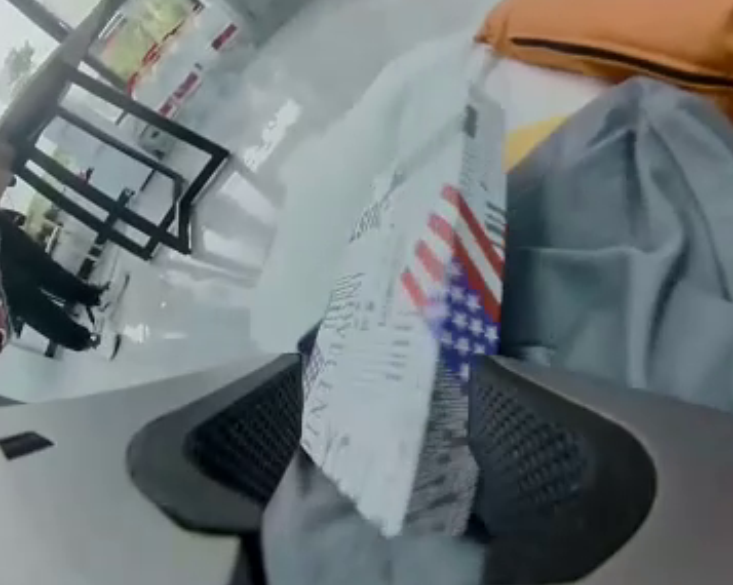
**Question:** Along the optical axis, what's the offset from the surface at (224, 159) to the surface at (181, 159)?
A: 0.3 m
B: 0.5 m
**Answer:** B

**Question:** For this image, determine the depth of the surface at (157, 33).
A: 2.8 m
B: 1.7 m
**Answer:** B

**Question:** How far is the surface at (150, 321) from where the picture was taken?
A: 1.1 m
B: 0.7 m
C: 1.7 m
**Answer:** A

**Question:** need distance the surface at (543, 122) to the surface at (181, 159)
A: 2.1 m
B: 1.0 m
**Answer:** A

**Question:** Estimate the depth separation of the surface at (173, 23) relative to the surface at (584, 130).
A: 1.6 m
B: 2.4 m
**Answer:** A

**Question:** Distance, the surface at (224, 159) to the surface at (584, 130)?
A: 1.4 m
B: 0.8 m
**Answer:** A

